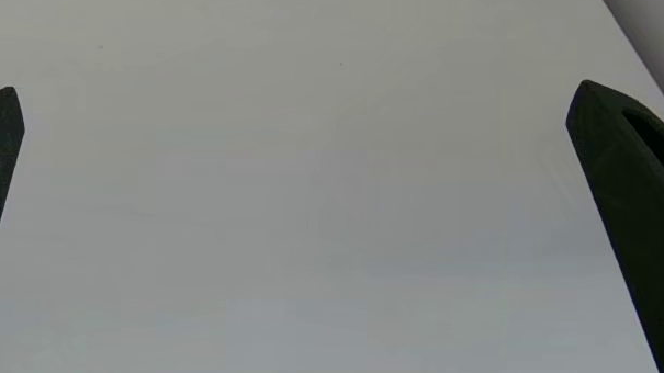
Input: dist the surface at (586,27) to the surface at (438,120) (millimetres)? A rough figure will do. Number only.
Output: 180
Input: Which is at a greater distance from the camera, the surface at (214,302) or the surface at (586,27)?
Output: surface at (586,27)
Input: Report the depth value at the surface at (49,11). Report lengths in millimetres. A rough figure will do. Number only.
Output: 533
Input: From where this photo was taken, how far away is the surface at (380,192) (millimetres)? A rough figure will do. Number only.
Output: 426
Input: the depth at the surface at (570,51) (millimetres)? A rough figure will do. Number only.
Output: 552
